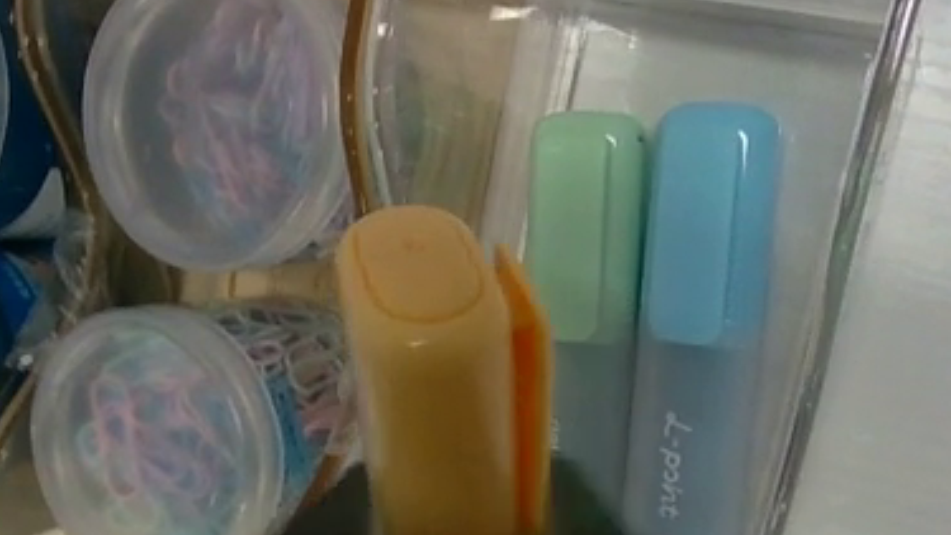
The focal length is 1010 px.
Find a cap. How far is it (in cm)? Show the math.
Position in the image: (718, 155)
Endpoints: (700, 343), (722, 106)
Size in pixels = √((722 - 700)² + (343 - 106)²) = 238 px
Real size ≈ 4.3 cm
Depth = focal length · real size / size in pixels = 1010 · 4.3 / 238 = 18.2 cm
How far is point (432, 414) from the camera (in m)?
0.097
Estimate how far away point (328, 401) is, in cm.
20.2
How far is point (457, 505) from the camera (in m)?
0.106
